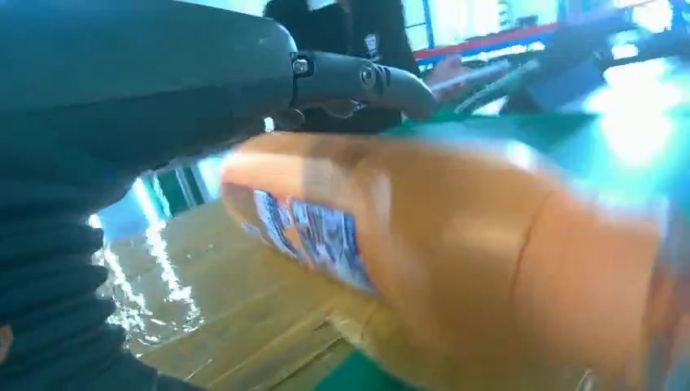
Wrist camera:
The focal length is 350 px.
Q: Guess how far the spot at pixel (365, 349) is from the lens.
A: 15.1 cm
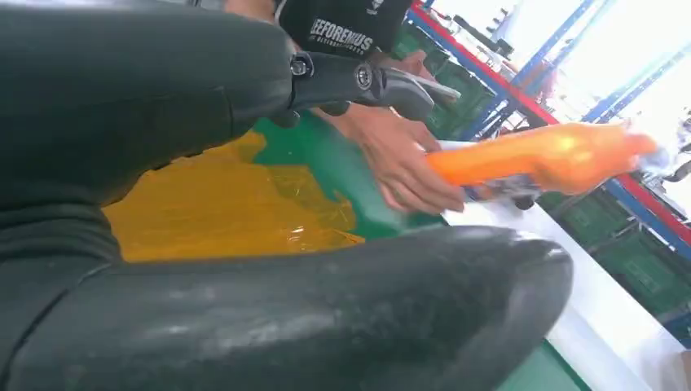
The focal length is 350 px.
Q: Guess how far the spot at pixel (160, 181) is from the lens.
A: 33.6 cm
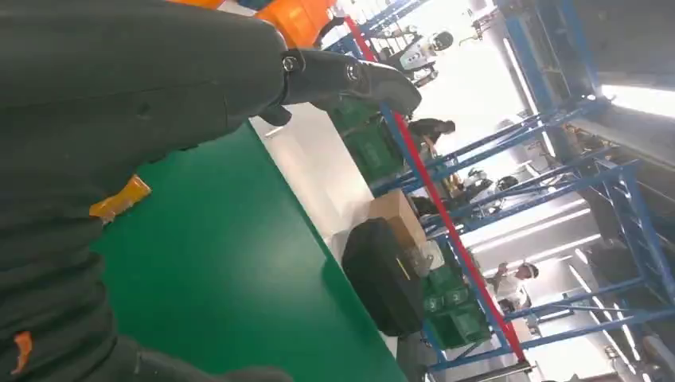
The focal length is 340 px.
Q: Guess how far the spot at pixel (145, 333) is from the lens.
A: 32.0 cm
